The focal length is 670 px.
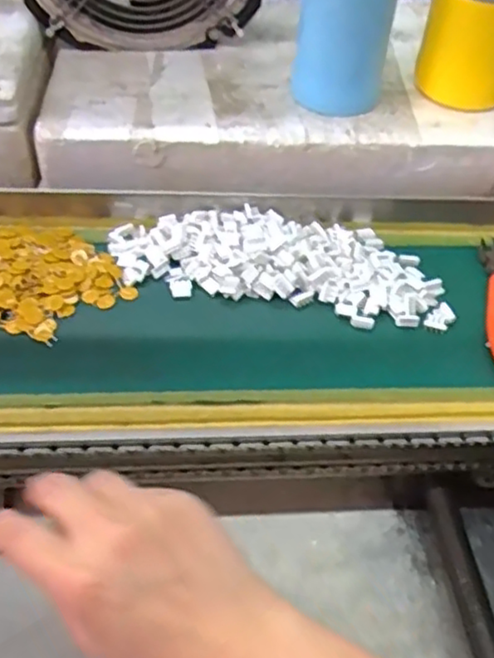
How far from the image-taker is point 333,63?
1.804ft

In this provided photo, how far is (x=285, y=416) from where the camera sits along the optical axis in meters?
0.433

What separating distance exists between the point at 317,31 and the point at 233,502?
38.1 centimetres

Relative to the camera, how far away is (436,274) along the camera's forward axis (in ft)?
1.726

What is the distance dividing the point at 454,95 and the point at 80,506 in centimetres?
47.7

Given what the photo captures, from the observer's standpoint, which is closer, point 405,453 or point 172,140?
point 405,453

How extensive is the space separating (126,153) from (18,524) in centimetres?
34.1

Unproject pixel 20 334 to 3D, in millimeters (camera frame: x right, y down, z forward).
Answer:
(-154, 3, 455)

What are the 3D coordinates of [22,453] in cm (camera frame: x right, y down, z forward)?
(-13.9, 7.6, 41.9)

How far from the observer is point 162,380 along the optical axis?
17.98 inches

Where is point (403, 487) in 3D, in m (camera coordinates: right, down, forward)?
(0.121, 0.122, 0.526)

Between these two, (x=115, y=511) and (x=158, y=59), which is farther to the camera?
(x=158, y=59)

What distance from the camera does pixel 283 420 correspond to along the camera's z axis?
0.433m

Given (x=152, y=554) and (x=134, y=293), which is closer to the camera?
(x=152, y=554)

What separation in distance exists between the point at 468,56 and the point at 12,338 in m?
0.431

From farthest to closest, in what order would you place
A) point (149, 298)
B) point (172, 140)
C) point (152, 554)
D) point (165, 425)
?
1. point (172, 140)
2. point (149, 298)
3. point (165, 425)
4. point (152, 554)

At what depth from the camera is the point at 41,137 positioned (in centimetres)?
53.8

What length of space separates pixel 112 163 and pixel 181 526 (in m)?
0.354

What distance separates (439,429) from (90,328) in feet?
0.810

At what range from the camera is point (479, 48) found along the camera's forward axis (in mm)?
541

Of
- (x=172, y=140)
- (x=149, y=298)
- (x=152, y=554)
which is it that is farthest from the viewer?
(x=172, y=140)

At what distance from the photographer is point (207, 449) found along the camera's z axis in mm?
429

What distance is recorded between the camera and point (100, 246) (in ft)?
1.703
